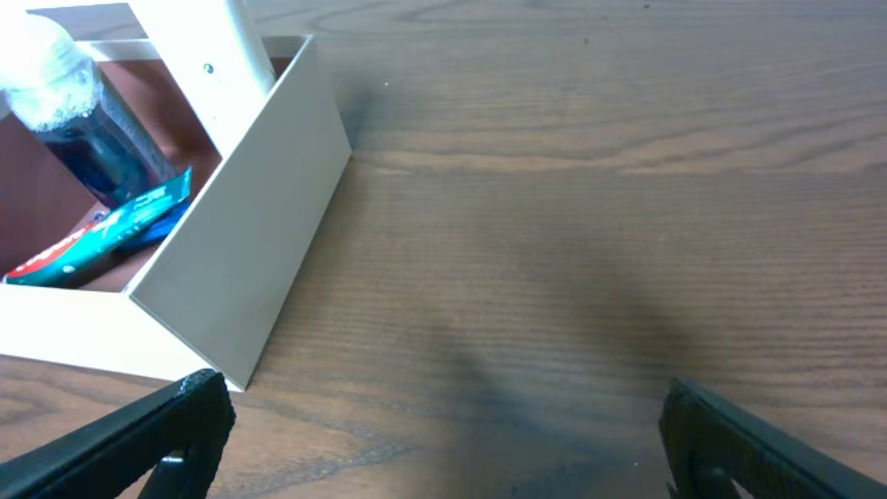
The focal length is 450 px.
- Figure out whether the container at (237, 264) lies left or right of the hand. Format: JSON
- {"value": "left"}
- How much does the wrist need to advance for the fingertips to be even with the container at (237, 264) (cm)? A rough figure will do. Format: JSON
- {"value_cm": 12}
